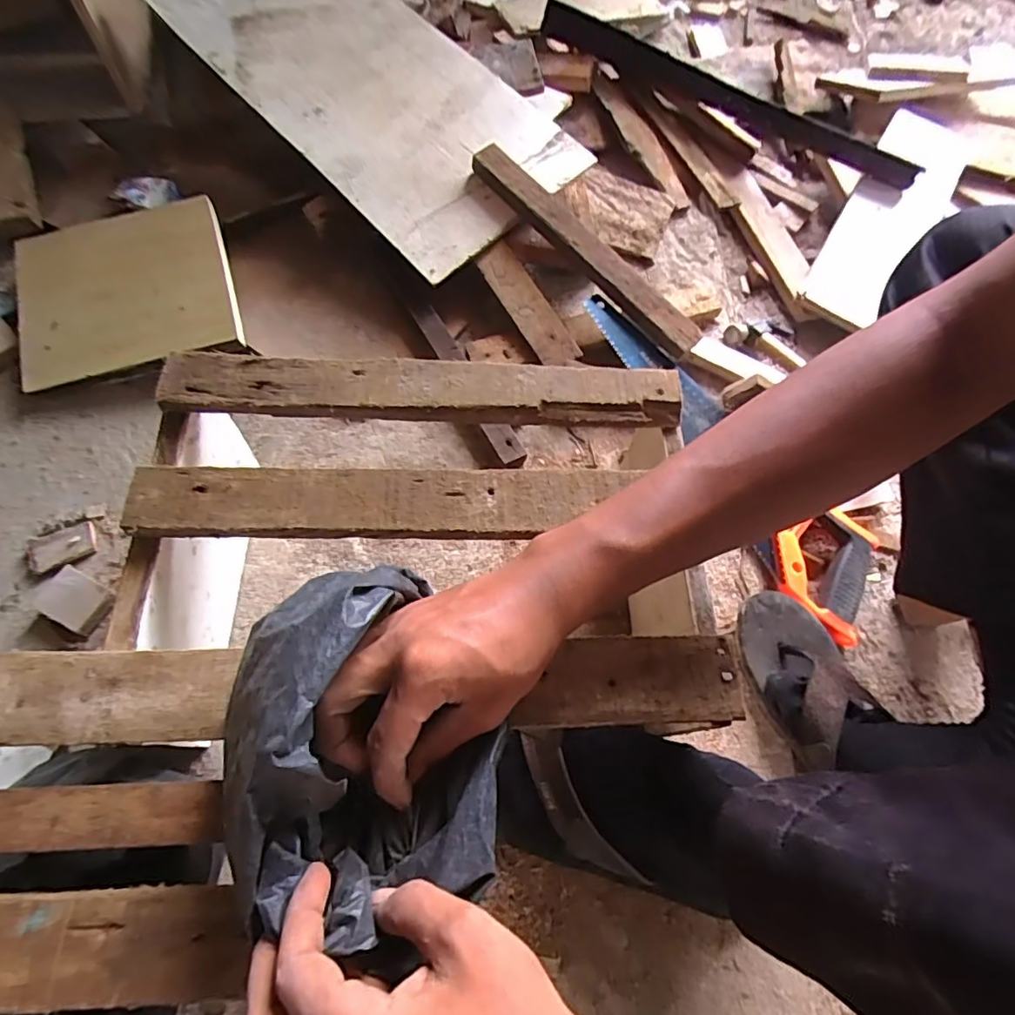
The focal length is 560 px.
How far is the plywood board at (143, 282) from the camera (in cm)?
60.5
